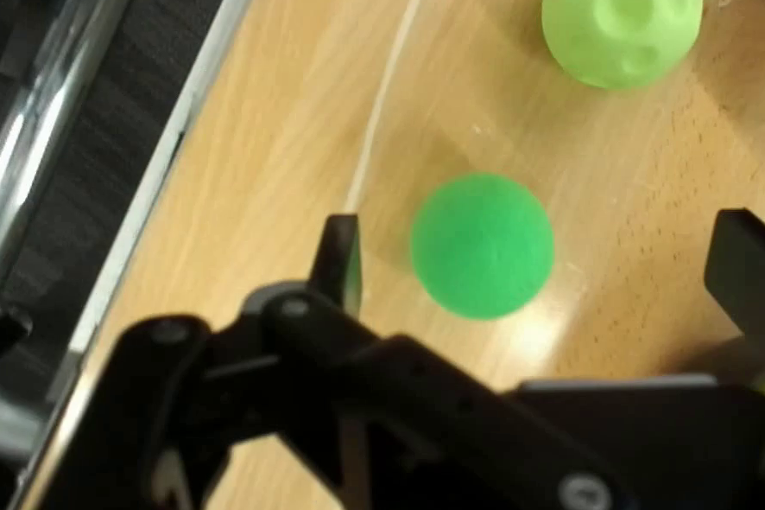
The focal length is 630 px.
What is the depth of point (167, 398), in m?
0.088
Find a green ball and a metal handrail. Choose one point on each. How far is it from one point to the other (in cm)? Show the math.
Green ball: pixel (481, 245), depth ≈ 23.3 cm
Metal handrail: pixel (31, 166), depth ≈ 24.8 cm
Difference across the image ≈ 17.8 cm
Depth difference = 24.8 − 23.3 = 1.5 cm
Distance = √(difference across the image² + depth difference²) = √(17.8² + 1.5²) = 17.9 cm
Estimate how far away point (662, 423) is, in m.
0.087
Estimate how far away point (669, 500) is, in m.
0.075
